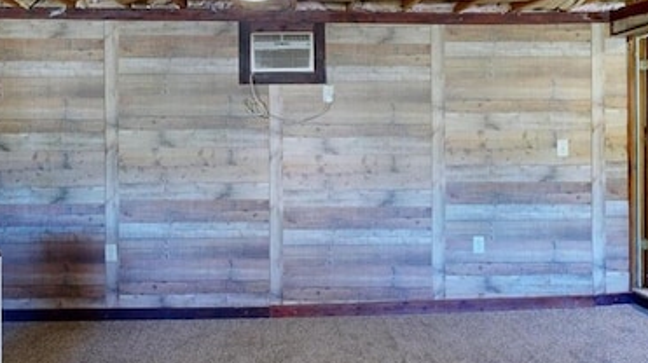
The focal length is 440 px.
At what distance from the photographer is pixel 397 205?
10.7ft

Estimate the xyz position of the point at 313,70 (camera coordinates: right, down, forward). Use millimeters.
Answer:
(-85, -802, 3039)

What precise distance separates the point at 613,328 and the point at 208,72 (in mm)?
3205

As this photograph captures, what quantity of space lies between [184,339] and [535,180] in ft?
8.83

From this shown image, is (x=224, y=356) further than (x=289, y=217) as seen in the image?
No

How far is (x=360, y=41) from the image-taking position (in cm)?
307

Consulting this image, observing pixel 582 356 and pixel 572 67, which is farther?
pixel 572 67

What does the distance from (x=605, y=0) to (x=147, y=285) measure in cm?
375

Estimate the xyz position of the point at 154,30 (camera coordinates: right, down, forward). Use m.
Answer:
(-1.20, -1.07, 2.86)

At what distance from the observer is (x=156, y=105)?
293 cm

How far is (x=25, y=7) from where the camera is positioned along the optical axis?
2702mm

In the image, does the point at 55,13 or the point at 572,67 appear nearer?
the point at 55,13

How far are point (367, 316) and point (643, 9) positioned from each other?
283 cm

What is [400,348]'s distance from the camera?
284 centimetres

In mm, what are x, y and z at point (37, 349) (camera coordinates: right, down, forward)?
(-1743, 1008, 2615)

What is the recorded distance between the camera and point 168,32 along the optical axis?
113 inches

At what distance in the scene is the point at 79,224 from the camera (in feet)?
9.76

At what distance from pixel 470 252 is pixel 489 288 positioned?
30cm

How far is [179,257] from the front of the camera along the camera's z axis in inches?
121

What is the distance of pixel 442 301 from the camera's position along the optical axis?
11.1 ft

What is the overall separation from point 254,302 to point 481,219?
5.76ft
